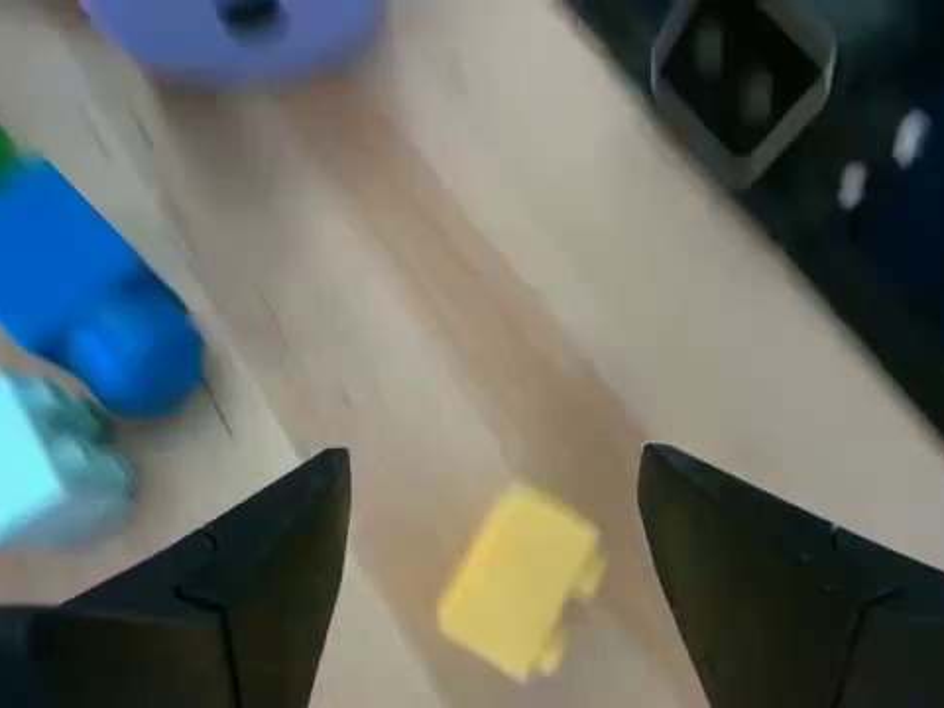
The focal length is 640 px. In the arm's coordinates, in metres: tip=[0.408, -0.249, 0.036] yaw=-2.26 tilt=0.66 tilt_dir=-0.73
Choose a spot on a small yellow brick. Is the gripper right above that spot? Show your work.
Small yellow brick: at (520, 577)
Where the gripper would land: (478, 499)
Gap right in the image ≈ 0.005 m
Gap up in the image ≈ -0.018 m
Image right, in the arm's axes = (cos(yaw), sin(yaw)) = (cos(-2.26), sin(-2.26)) = (-0.636, -0.772)
Image up, in the arm's axes = (-sin(yaw), cos(yaw)) = (0.772, -0.636)
Move = gap right × image right + gap up × image up = 0.005 × (-0.636, -0.772) + (-0.018) × (0.772, -0.636) = (-0.017, 0.008) m
Goal = tip + move = (0.408, -0.249) + (-0.017, 0.008) = (0.391, -0.241) m
Length of the move = √((-0.017)² + 0.008²) = 0.019 m
Lined up (within 0.02 m)? 0.019 < 0.02, so yes
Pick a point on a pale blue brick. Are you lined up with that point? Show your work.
Pale blue brick: at (14, 457)
Where the gripper would land: (478, 499)
Gap right in the image ≈ -0.094 m
Gap up in the image ≈ 0.004 m
Image right, in the arm's axes = (cos(yaw), sin(yaw)) = (cos(-2.26), sin(-2.26)) = (-0.636, -0.772)
Image up, in the arm's axes = (-sin(yaw), cos(yaw)) = (0.772, -0.636)
Move = gap right × image right + gap up × image up = -0.094 × (-0.636, -0.772) + 0.004 × (0.772, -0.636) = (0.063, 0.070) m
Goal = tip + move = (0.408, -0.249) + (0.063, 0.070) = (0.471, -0.179) m
Length of the move = √(0.063² + 0.070²) = 0.094 m
Lined up (within 0.02 m)? 0.094 ≥ 0.02, so no
